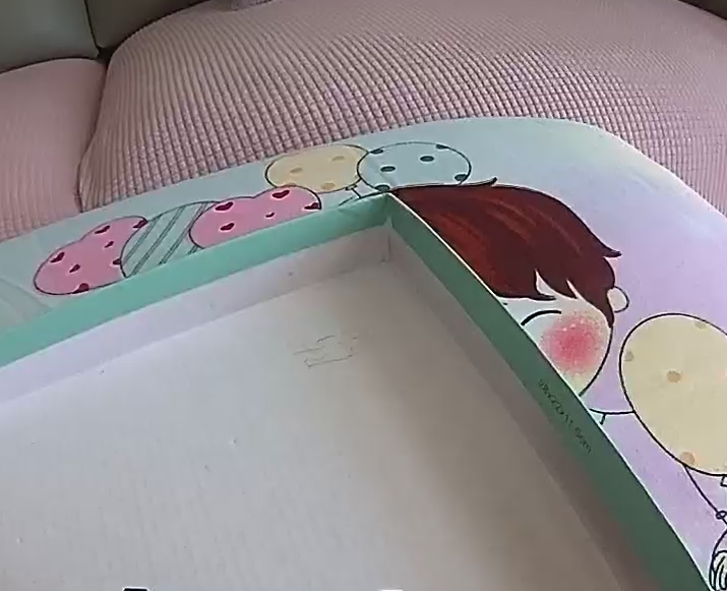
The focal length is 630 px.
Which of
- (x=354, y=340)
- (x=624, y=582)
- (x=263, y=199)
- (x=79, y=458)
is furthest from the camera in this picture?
(x=263, y=199)

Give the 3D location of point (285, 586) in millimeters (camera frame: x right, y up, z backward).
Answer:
(-20, -78, -154)

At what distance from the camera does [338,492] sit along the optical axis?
0.580ft

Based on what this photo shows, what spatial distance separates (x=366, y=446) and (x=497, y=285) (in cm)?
8.7

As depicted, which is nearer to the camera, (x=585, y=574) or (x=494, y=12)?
(x=585, y=574)

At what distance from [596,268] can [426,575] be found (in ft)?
0.48

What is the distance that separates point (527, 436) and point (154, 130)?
1.195 ft

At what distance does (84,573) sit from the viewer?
0.16 meters

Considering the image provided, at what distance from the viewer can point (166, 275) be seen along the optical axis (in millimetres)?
222

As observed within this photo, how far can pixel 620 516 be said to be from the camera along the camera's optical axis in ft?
0.48

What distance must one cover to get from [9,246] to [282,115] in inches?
7.96

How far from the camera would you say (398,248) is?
0.25 metres

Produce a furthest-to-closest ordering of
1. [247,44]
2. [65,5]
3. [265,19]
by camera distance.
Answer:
[65,5]
[265,19]
[247,44]

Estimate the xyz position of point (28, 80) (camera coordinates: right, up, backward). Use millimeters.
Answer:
(-393, 291, -671)

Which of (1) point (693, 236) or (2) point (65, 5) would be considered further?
(2) point (65, 5)

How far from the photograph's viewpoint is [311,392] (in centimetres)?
20.8

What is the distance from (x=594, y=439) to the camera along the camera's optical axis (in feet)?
0.51

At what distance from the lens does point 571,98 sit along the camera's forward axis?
1.472 ft

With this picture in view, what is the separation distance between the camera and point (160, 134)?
433 mm

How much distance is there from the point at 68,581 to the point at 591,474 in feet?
0.51

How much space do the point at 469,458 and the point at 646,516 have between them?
0.197ft

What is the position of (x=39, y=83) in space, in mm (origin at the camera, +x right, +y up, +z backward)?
(-370, 277, -656)

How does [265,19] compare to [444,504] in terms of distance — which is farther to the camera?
[265,19]
